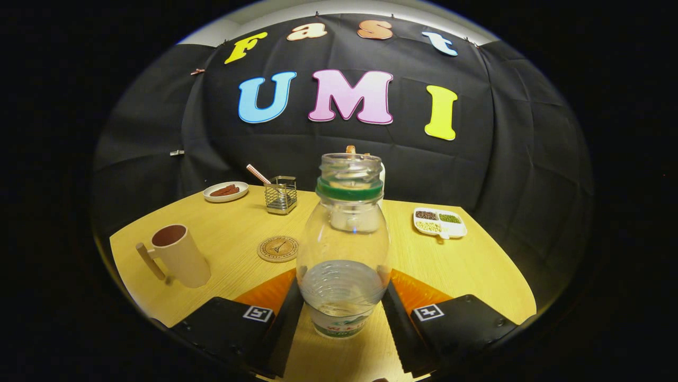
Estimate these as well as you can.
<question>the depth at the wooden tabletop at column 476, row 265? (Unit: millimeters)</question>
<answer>248</answer>
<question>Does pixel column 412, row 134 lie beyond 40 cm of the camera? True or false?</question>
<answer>True.</answer>
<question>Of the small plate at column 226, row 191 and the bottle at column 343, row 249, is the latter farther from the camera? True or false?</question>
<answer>False.</answer>
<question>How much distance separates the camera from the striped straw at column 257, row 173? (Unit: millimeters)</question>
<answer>413</answer>
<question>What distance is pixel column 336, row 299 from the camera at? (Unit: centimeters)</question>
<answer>9</answer>
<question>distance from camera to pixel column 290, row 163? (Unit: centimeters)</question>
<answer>71</answer>
